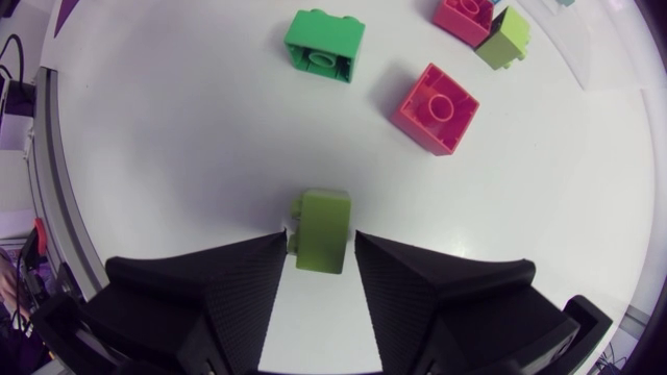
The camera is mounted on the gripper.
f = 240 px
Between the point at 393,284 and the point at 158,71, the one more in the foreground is the point at 393,284.
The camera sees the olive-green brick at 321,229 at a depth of nine centimetres.
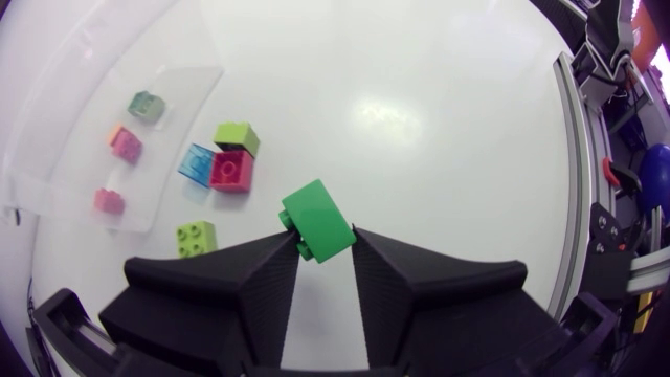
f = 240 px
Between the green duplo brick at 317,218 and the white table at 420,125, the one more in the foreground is the green duplo brick.
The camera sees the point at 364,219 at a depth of nineteen centimetres.
